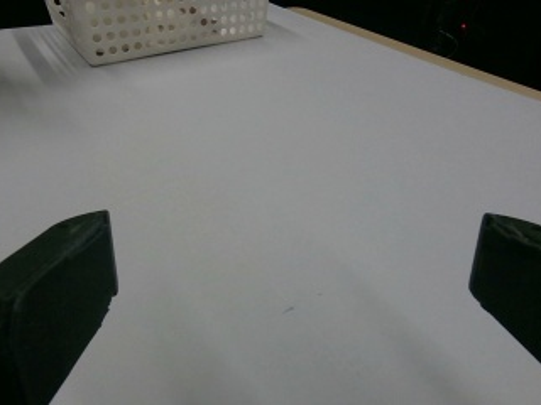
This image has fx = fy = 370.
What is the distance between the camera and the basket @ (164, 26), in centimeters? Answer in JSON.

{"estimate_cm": 41.4}

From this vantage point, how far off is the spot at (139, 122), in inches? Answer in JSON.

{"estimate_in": 12.4}

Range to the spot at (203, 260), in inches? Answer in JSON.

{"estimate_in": 8.1}

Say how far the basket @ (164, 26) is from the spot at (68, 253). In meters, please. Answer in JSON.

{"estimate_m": 0.415}

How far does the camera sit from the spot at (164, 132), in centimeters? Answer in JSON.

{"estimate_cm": 30.5}

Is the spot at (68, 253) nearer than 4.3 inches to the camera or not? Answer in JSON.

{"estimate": true}

